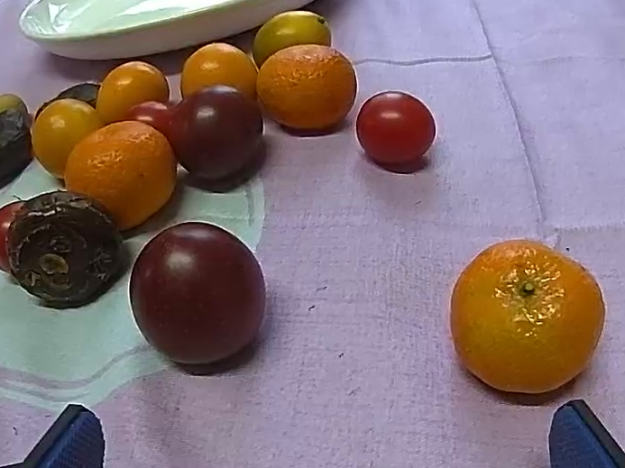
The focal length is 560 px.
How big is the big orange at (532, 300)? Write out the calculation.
True size ≈ 3.9 cm
Edge pixels: (490, 385), (557, 252)
Size in the image = √((557 − 490)² + (385 − 252)²) = 149 px
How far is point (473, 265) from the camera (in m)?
0.147
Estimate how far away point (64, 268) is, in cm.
17.6
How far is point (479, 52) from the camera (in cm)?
28.6
